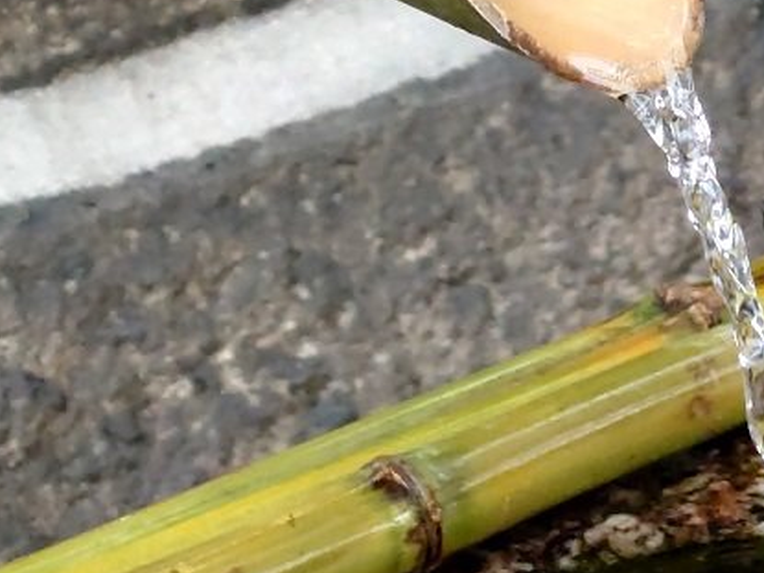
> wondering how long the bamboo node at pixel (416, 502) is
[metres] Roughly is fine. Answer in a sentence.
It's about 0.03 m long.
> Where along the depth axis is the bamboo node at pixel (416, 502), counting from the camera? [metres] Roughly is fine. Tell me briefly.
0.83 m.
